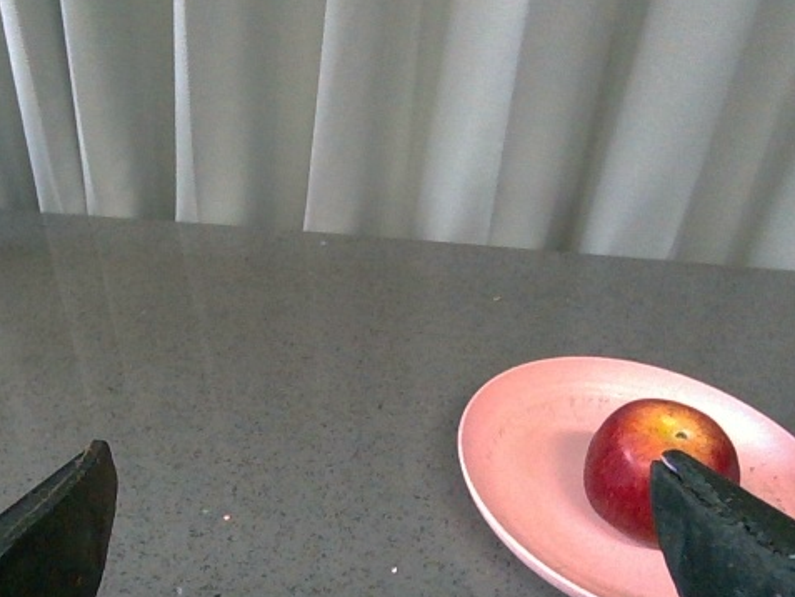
Q: lateral offset of the plate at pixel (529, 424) from the end effector's fingertips. (in millimetres)
A: 144 mm to the right
Q: How far ahead, along the approach direction, is the plate from the gripper fingers, in millimetres?
A: 298 mm
Q: Is the apple at a distance of less than 490 mm from the tips of the gripper fingers?
A: yes
